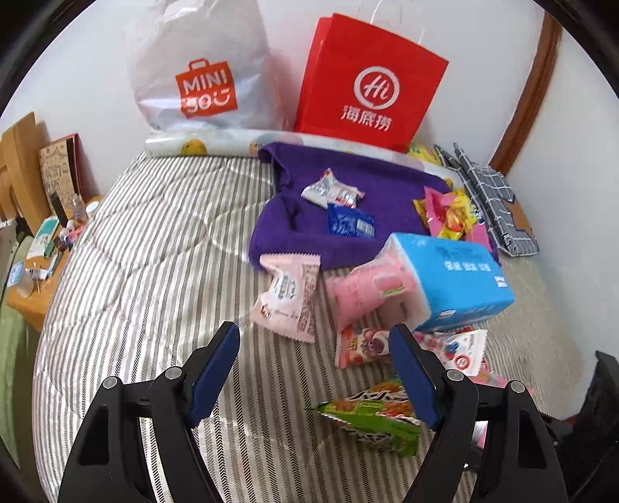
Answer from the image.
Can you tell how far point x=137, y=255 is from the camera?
7 inches.
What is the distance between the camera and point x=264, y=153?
12 inches.
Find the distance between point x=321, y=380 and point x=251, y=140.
13 inches.
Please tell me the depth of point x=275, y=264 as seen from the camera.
8 inches.
